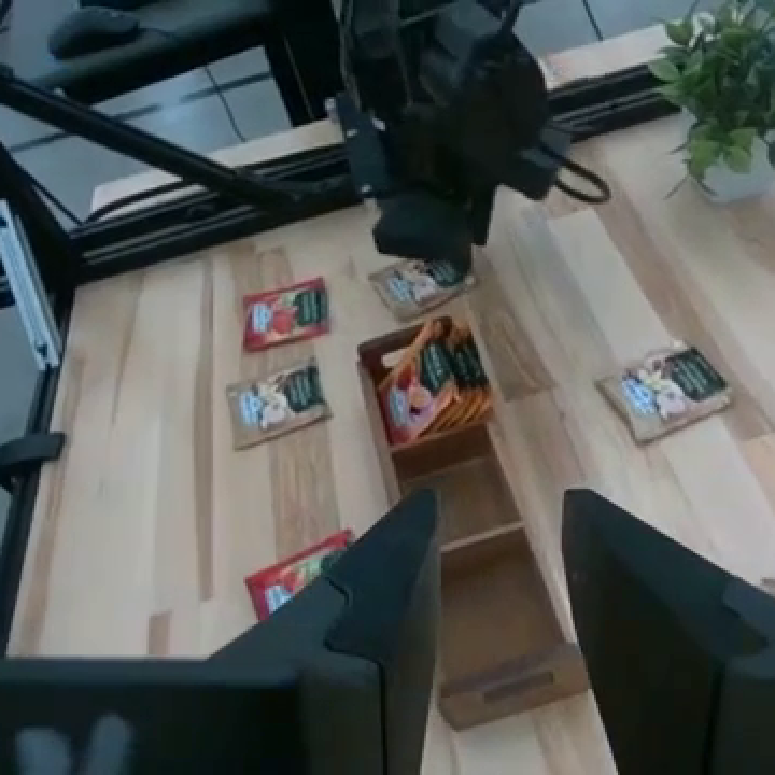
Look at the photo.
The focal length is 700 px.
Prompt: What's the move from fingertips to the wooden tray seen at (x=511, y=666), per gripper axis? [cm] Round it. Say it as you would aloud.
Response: Right: three centimetres / down: eighteen centimetres / forward: seventeen centimetres.

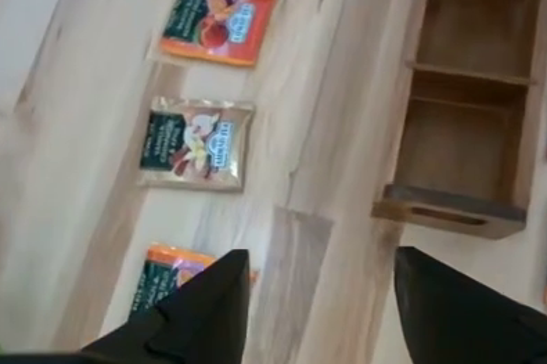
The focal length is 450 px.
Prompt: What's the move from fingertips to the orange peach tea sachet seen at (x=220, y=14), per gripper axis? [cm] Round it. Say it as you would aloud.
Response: Left: six centimetres / up: seven centimetres / forward: twenty-six centimetres.

